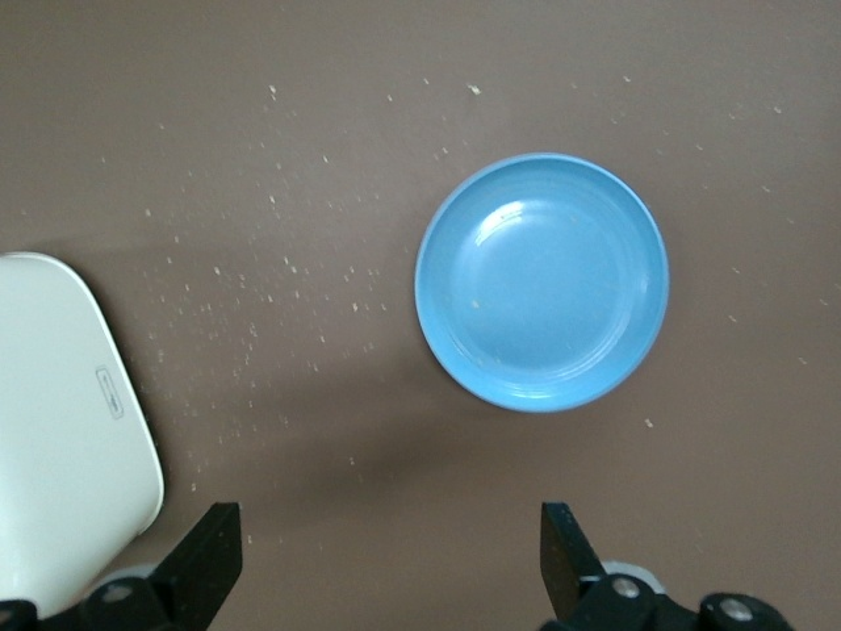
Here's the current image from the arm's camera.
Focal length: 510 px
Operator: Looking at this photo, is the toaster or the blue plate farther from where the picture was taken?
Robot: blue plate
